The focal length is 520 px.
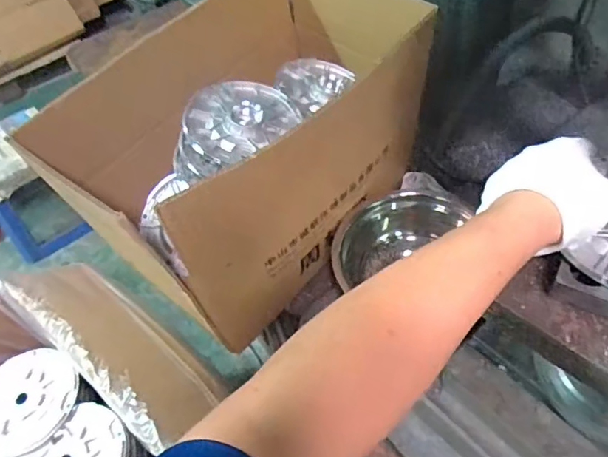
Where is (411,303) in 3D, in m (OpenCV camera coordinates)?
(0.066, 0.046, 0.321)

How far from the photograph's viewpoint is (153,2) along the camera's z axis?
195.7cm

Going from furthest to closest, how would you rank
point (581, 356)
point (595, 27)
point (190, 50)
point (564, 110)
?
point (595, 27)
point (564, 110)
point (190, 50)
point (581, 356)

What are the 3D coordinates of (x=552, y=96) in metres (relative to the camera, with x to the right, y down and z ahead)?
(0.491, -0.260, 1.007)

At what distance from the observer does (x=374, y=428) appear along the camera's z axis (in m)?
0.305

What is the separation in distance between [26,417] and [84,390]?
0.072m

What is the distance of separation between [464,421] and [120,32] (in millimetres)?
1218

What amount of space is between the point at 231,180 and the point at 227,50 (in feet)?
1.177

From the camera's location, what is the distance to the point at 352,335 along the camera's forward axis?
0.308 m

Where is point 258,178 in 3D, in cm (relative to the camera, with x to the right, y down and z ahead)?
(-4.8, -5.3, 55.5)

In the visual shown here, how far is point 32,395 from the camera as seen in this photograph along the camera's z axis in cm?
69.1

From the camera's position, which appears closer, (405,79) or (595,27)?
(405,79)

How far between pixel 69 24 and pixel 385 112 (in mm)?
1795

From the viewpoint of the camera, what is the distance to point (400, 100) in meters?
0.709

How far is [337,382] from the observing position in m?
0.295

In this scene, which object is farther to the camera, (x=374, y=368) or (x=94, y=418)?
(x=94, y=418)

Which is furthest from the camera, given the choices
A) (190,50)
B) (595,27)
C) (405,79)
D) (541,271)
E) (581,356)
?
(595,27)

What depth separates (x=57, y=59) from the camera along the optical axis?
2079 mm

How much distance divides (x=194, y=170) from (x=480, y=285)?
1.230ft

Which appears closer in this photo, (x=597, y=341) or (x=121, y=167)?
(x=597, y=341)

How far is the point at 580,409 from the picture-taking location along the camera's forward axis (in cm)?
55.0

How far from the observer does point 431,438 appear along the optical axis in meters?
0.641

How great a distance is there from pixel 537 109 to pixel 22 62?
181.9cm
